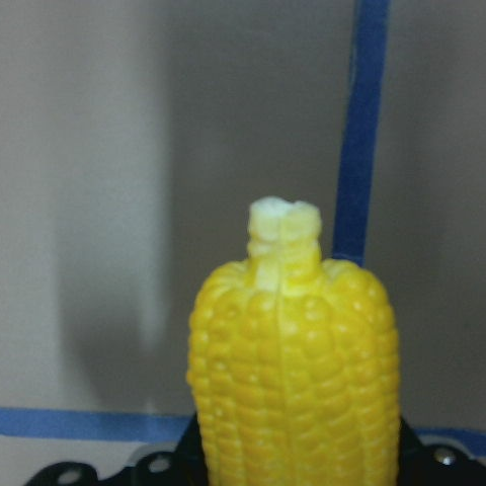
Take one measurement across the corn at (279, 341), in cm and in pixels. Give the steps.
True size ≈ 5.0 cm
Edges: (189, 341), (397, 341)
Size in the image = 397 − 189 = 208 px
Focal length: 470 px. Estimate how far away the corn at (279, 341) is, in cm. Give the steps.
Depth = focal length × true size / size in the image = 470 × 5.0 / 208 = 11.3 cm
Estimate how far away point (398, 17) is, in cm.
13.7
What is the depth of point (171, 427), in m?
0.156
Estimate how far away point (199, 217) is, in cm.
14.5
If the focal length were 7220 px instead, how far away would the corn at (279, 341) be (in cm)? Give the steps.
Depth = focal length × true size / size in the image = 7220 × 5.0 / 208 = 173.6 cm
